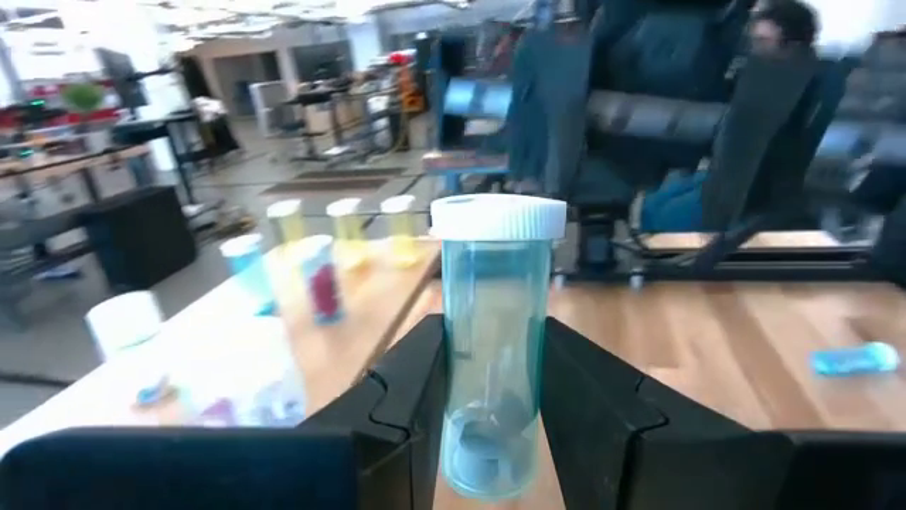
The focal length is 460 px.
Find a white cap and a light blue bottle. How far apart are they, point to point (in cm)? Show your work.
White cap: at (489, 217), depth ≈ 8.5 cm
Light blue bottle: at (872, 359), depth ≈ 43.0 cm
Offset in the image plane ≈ 40.2 cm
Depth offset = 43.0 − 8.5 = 34.5 cm
Straight-line distance = √(offset in the image plane² + depth offset²) = √(40.2² + 34.5²) = 53.0 cm
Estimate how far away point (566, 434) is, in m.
0.08
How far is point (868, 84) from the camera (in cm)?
15.9
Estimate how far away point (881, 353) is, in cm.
42.8
